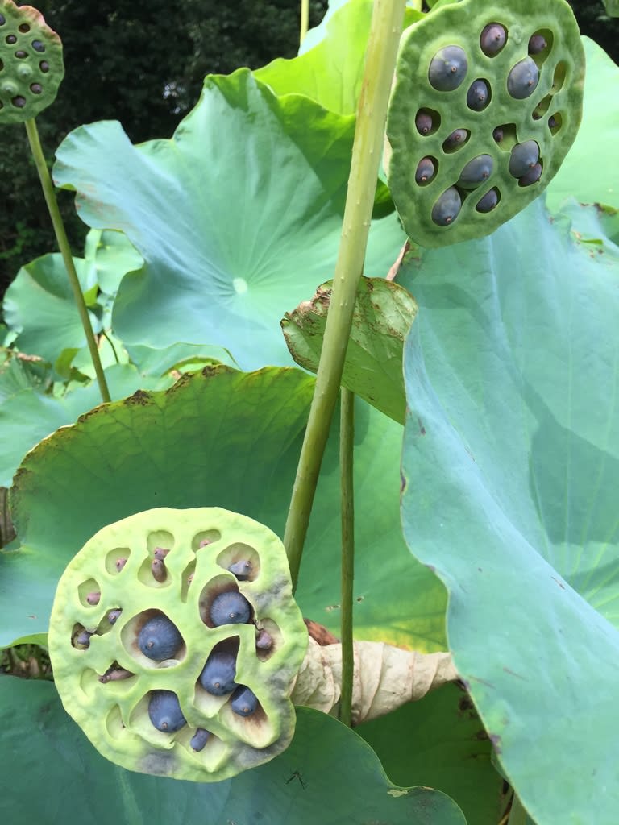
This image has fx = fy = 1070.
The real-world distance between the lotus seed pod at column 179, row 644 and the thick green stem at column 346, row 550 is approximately 130 mm.
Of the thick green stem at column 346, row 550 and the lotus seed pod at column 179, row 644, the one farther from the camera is the thick green stem.
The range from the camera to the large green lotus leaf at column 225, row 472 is 610 mm.
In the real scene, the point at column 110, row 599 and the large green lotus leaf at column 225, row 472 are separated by 234 mm, point to point.
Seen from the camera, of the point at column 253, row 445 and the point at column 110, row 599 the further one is the point at column 253, row 445.
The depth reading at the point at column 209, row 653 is 374 mm.
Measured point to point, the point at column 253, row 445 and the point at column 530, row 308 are 175 mm apart.
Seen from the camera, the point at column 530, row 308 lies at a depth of 552 mm.
